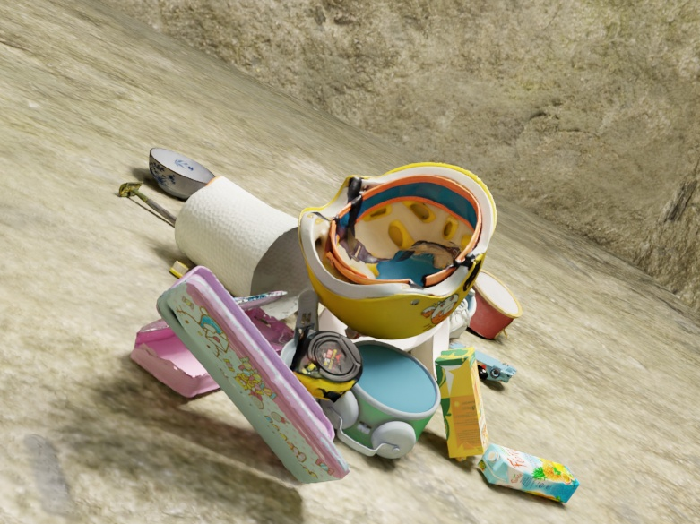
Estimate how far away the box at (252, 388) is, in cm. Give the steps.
Edges: (176, 281), (341, 479)
Physical size ~ 22.6 cm
Apparent size = sqrt((341 - 176)**2 + (479 - 281)**2) = 258 px
Focal length ~ 820 px
Distance from the camera = focal length * physical size / apparent size = 820 * 22.6 / 258 = 71.8 cm
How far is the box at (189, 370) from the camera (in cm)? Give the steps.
Edges: (139, 365), (286, 325)
Physical size ~ 16.1 cm
Apparent size = sqrt((286 - 139)**2 + (365 - 325)**2) = 152 px
Distance from the camera = focal length * physical size / apparent size = 820 * 16.1 / 152 = 86.9 cm
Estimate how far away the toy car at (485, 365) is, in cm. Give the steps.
Edges: (450, 345), (514, 375)
Physical size ~ 10.9 cm
Apparent size = sqrt((514 - 450)**2 + (375 - 345)**2) = 71 px
Distance from the camera = focal length * physical size / apparent size = 820 * 10.9 / 71 = 125.9 cm
